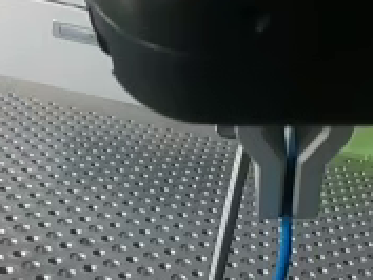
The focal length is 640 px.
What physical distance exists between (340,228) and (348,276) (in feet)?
0.261

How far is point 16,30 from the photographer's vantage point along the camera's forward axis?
118.7 centimetres

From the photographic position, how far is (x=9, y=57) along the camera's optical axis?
1202mm

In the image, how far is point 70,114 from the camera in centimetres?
63.4

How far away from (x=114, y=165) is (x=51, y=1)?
714 mm

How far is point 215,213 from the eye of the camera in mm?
472

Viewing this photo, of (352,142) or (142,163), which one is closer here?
(142,163)

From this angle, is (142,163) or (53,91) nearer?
(142,163)

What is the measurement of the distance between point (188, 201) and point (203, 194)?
0.95 inches

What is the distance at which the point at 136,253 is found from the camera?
39.0 centimetres

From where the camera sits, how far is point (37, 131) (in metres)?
0.572

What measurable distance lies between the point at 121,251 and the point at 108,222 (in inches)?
1.46

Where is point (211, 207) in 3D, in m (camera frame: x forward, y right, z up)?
(0.482, 0.019, -0.051)

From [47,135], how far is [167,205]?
0.150 meters

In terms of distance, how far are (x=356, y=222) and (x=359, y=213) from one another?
0.066 ft

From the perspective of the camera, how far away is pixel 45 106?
0.645 meters

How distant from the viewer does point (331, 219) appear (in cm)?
50.2

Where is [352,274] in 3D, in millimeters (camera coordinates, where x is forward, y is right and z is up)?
(415, 111, -90)

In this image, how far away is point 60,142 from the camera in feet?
1.822

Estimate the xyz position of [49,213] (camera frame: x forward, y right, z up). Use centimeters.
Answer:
(42.6, -9.0, -4.9)
